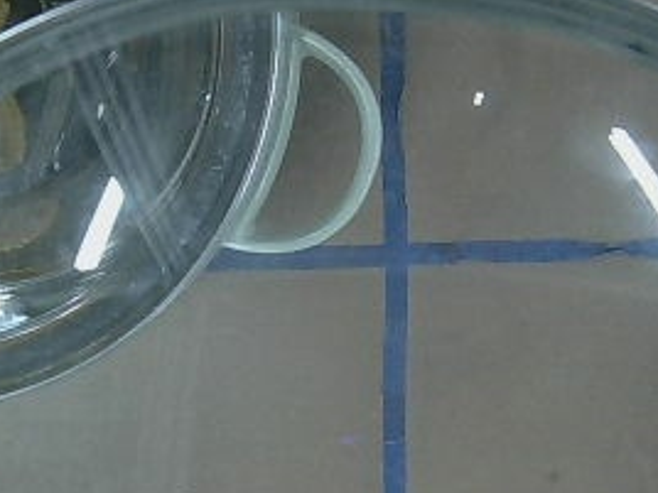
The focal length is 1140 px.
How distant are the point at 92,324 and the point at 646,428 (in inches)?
10.35

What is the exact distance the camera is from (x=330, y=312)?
1.617 ft

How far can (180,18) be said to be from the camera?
0.184m

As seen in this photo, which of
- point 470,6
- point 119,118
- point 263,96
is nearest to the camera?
point 470,6

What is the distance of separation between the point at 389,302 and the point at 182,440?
11.0cm

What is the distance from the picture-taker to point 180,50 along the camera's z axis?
0.372 m

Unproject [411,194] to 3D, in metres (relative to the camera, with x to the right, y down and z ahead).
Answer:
(0.034, -0.021, 0.486)

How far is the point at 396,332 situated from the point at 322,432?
0.056m

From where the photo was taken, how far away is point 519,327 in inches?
19.54

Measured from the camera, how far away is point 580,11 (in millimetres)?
185

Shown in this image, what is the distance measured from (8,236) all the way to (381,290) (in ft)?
0.547

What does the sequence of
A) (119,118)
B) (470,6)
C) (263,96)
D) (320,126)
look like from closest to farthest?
(470,6) < (263,96) < (119,118) < (320,126)

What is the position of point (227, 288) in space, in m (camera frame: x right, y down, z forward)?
(-0.044, 0.018, 0.490)

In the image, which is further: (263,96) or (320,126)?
(320,126)

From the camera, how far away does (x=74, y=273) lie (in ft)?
1.247

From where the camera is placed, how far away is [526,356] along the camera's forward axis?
0.498 meters

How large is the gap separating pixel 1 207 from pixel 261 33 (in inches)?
4.61

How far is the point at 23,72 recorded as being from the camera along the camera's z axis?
0.607ft

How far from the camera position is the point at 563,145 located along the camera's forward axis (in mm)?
485

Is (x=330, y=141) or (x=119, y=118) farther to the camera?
(x=330, y=141)

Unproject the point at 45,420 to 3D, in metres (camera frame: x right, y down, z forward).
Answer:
(-0.125, 0.077, 0.497)

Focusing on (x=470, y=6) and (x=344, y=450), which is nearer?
(x=470, y=6)
